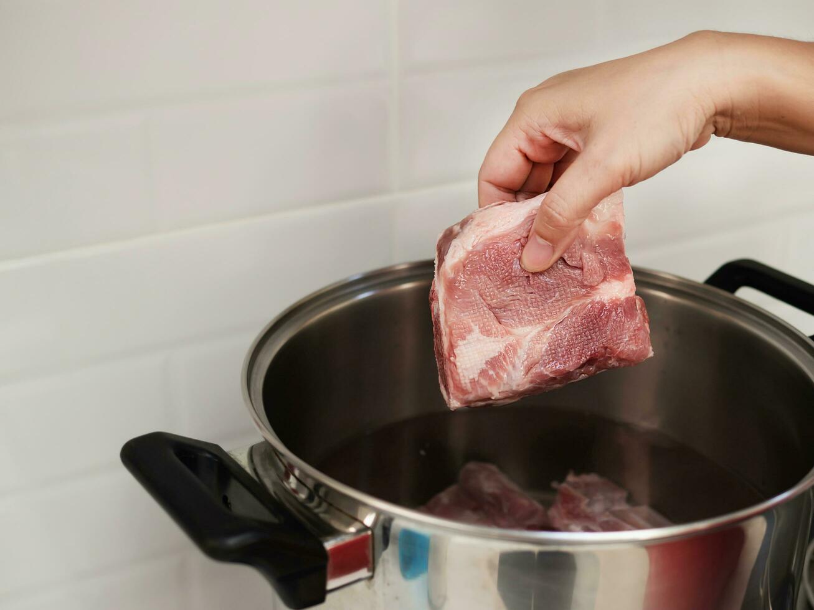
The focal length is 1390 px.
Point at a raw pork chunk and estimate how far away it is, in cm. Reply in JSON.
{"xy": [532, 309], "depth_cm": 68.8}
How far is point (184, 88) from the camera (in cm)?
73.6
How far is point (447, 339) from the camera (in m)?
0.68
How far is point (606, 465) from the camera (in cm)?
83.0
